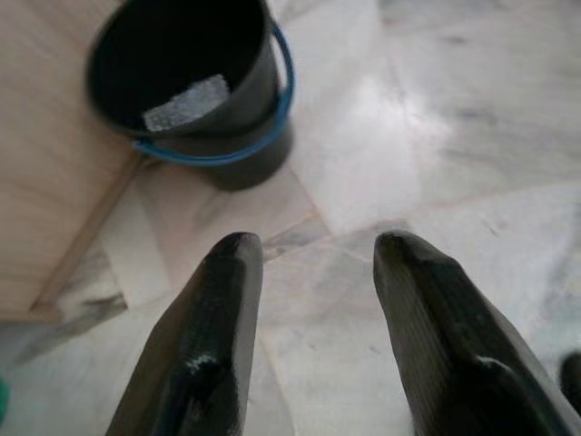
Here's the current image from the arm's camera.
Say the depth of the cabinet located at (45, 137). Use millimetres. About 571 millimetres.
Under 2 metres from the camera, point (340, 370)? Yep.
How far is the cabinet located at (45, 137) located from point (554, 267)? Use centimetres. About 81.6 centimetres.
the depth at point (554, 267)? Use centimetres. About 56.5 centimetres.
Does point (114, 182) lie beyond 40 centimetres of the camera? Yep.
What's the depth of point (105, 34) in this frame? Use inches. About 22.2 inches.
